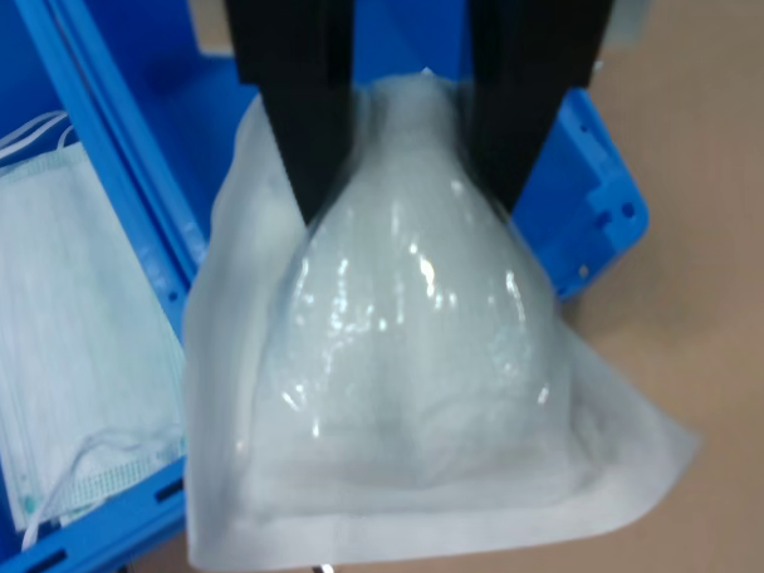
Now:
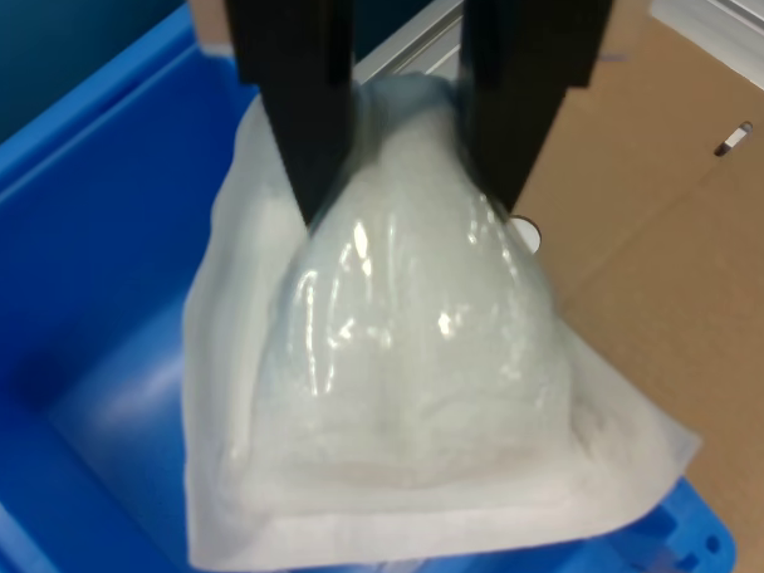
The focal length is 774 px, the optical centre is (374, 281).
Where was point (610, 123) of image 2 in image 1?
out of view
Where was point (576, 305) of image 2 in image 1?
[619, 119]
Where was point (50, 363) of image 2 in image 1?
[175, 64]
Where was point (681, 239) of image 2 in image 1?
[735, 80]
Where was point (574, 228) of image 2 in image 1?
[639, 58]
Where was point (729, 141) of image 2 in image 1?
out of view
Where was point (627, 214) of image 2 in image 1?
[692, 53]
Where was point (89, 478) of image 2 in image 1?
[185, 155]
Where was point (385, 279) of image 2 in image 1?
moved
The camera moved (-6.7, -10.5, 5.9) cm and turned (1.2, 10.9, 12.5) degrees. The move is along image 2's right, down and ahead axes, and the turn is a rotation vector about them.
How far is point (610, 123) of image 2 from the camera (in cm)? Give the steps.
In image 1: out of view, so can't triangulate
Depth ~ 40.9 cm
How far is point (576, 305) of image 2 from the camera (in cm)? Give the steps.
In image 1: (619, 119)
Lens distortion: small
Without the rotation = (619, 119) rotated by (-1.2, -10.9, -12.5) degrees = (428, 110)
Parallax in y = 110 - 305 = -195 px
Pixels from centre = 110 - 281 = -171 px
Depth = (focal length * move down - pixels from centre * move ahead) / parallax = (774 * (-10.5) - (-171) * 5.9) / (-195) = (-8127 - (-1008.9)) / (-195) = -7118.1 / (-195) = 36.5 cm
